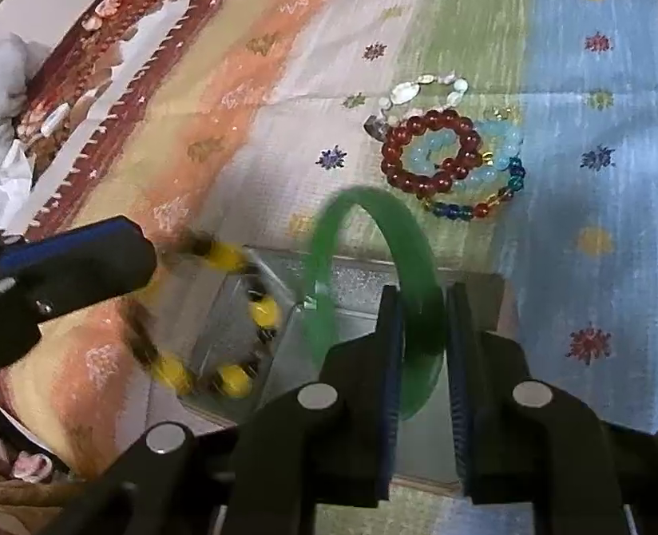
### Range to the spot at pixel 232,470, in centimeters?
Approx. 7.6 cm

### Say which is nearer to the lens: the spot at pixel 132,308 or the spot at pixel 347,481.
The spot at pixel 347,481

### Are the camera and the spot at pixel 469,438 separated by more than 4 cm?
Yes

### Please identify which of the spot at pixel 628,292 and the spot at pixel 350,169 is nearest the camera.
The spot at pixel 628,292

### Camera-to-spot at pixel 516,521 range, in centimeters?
Approx. 19.7 cm

